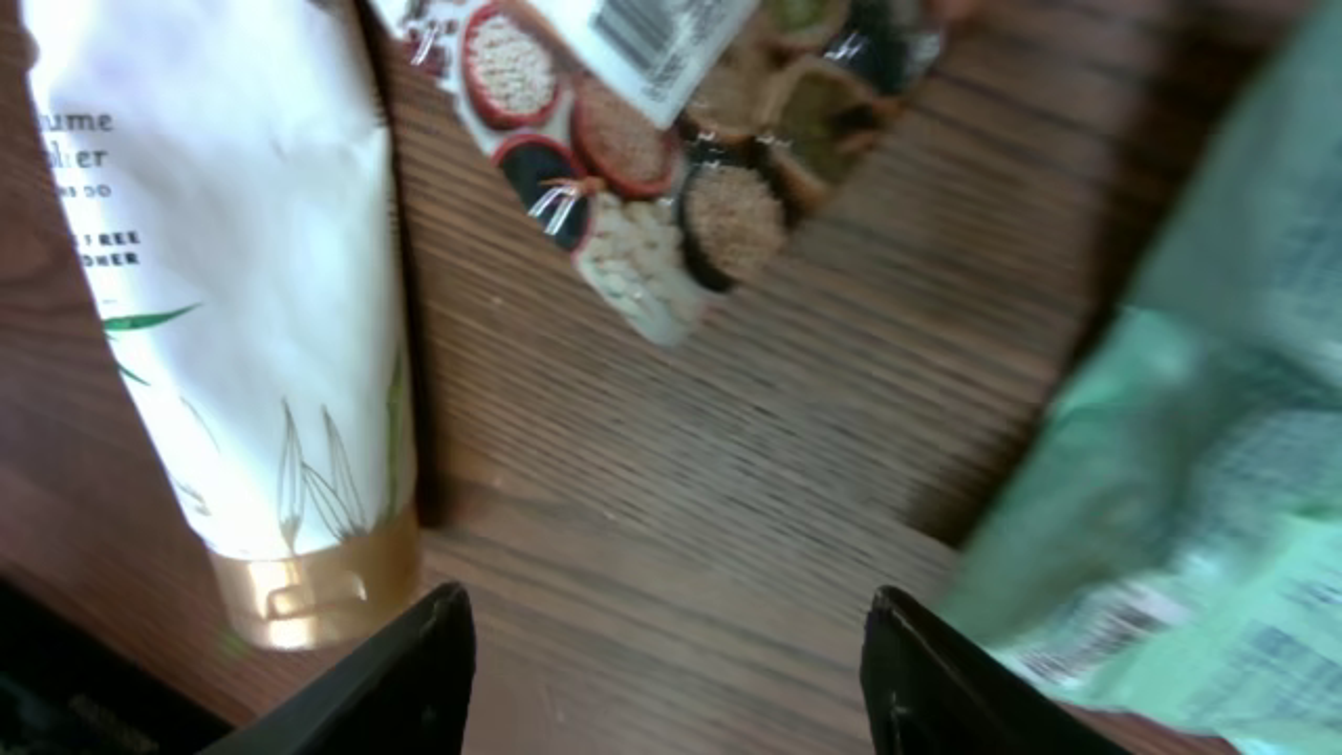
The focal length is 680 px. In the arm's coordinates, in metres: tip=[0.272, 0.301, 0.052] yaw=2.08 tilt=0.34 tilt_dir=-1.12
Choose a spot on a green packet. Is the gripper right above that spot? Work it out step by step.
Green packet: at (1148, 588)
Spot straight below the gripper: (760, 429)
Offset right in the picture ≈ 0.067 m
Offset up in the picture ≈ -0.001 m
Picture right, in the arm's axes = (cos(yaw), sin(yaw)) = (cos(2.08), sin(2.08)) = (-0.487, 0.873)
Picture up, in the arm's axes = (-sin(yaw), cos(yaw)) = (-0.873, -0.487)
Move = offset right × picture right + offset up × picture up = 0.067 × (-0.487, 0.873) + (-0.001) × (-0.873, -0.487) = (-0.032, 0.059) m
Goal = tip + move = (0.272, 0.301) + (-0.032, 0.059) = (0.240, 0.360) m
Length of the move = √((-0.032)² + 0.059²) = 0.067 m
Lined up (within 0.02 m)? 0.067 ≥ 0.02, so no
